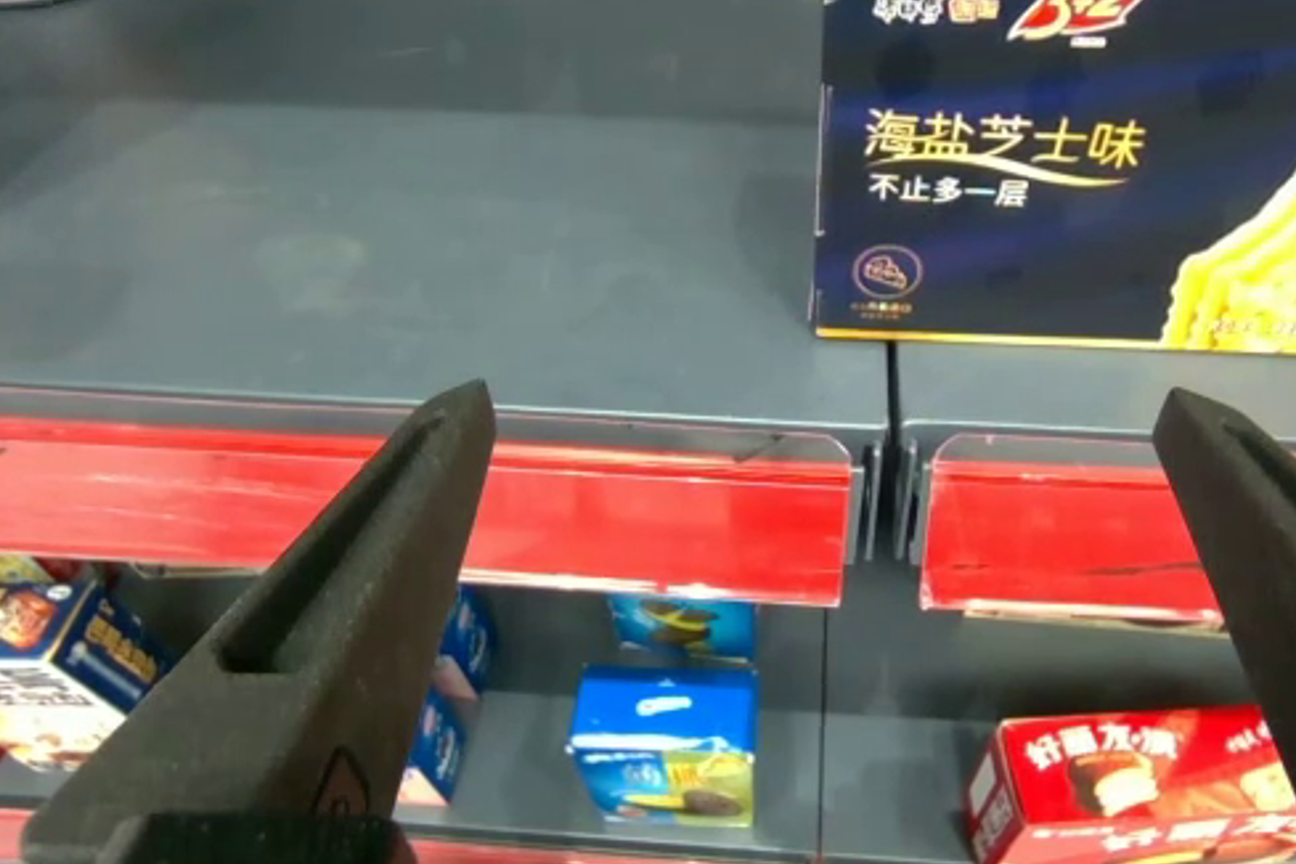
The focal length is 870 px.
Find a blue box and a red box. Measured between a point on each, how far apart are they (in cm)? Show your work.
Blue box: at (663, 719), depth ≈ 45.0 cm
Red box: at (1130, 793), depth ≈ 44.5 cm
Offset in the image plane ≈ 24.4 cm
Depth offset = 45.0 − 44.5 = 0.5 cm
Straight-line distance = √(offset in the image plane² + depth offset²) = √(24.4² + 0.5²) = 24.4 cm
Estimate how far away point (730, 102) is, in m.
0.306
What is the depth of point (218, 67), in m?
0.326
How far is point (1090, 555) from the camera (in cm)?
21.7
